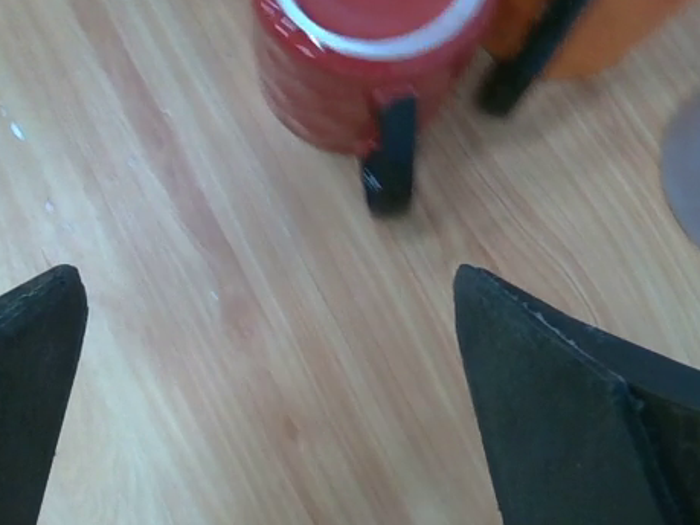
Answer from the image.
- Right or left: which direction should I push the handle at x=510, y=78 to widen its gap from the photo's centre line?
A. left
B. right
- B.
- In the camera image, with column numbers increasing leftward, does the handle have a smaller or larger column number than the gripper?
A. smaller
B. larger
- A.
